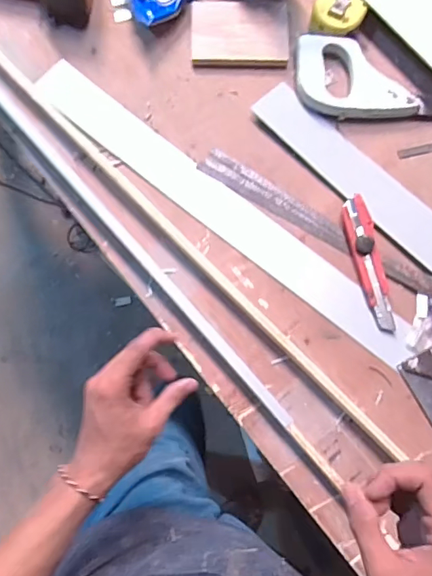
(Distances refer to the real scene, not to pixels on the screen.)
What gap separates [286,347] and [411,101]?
1.168ft

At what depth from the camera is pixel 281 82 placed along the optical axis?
0.628 meters

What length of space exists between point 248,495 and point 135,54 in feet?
3.639

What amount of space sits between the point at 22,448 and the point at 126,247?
3.296ft

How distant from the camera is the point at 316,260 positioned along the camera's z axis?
58.2cm

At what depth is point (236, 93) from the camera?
2.066 feet

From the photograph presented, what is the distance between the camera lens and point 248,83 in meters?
0.633

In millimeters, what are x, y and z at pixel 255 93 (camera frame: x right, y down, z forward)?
(50, -251, 627)

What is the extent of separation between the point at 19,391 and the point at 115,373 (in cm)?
108.8

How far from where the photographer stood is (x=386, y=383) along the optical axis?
0.548 m

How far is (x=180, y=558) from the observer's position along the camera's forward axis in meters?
0.420

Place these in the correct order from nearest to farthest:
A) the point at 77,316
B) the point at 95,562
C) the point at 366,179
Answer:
the point at 95,562 < the point at 366,179 < the point at 77,316

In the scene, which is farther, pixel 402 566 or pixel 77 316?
pixel 77 316

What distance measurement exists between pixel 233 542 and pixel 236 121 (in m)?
0.494

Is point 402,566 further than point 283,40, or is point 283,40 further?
point 283,40

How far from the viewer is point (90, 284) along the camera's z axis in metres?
1.370

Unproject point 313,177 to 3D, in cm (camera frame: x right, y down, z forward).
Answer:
(12.1, -13.9, 60.6)

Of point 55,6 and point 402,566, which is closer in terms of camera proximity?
point 402,566

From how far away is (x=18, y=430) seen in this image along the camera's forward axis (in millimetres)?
1321

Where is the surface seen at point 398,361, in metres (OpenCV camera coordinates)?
(0.212, 0.086, 0.552)

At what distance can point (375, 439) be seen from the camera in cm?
51.4

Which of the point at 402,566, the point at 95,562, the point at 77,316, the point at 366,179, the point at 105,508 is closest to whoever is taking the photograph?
the point at 402,566

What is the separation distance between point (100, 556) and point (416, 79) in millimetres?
670
